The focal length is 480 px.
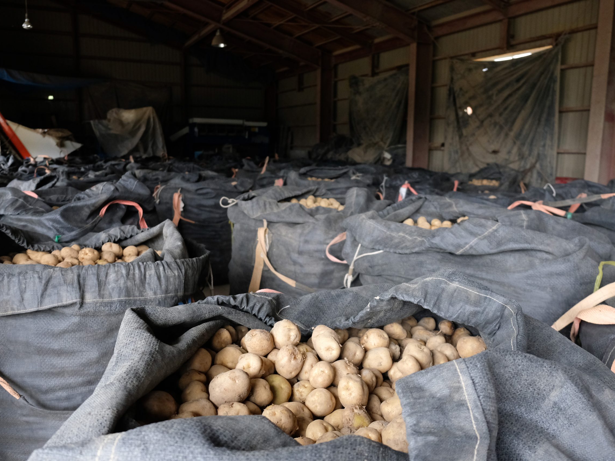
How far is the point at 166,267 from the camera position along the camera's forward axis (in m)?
1.32

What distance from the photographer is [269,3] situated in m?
8.08

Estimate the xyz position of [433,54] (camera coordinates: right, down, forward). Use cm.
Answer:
(195, -274, 746)

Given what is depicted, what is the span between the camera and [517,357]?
2.44 feet

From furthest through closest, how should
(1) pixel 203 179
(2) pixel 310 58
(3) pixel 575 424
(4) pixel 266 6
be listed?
(2) pixel 310 58 > (4) pixel 266 6 > (1) pixel 203 179 > (3) pixel 575 424

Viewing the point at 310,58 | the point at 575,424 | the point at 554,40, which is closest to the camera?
the point at 575,424

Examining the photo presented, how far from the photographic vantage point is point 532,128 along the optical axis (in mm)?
5917

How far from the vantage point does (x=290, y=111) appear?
11.9 meters

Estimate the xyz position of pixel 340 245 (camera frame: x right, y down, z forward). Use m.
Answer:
(0.15, 0.07, 2.15)

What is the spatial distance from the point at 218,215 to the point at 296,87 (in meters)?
8.75

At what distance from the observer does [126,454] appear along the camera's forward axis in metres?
0.56

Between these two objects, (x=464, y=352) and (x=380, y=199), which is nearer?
(x=464, y=352)

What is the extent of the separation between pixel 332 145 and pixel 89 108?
5841 millimetres

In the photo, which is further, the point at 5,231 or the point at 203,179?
the point at 203,179

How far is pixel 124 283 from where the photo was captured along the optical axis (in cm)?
125

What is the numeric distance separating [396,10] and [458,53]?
3.59ft

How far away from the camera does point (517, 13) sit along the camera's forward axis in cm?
599

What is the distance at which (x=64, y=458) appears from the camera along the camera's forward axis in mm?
561

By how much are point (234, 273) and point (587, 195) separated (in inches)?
84.5

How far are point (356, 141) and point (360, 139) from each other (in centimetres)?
11

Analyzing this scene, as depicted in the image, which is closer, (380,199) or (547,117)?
(380,199)

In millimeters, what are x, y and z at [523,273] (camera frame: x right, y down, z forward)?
(696, 139, 1551)

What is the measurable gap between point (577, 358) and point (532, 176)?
5638 mm
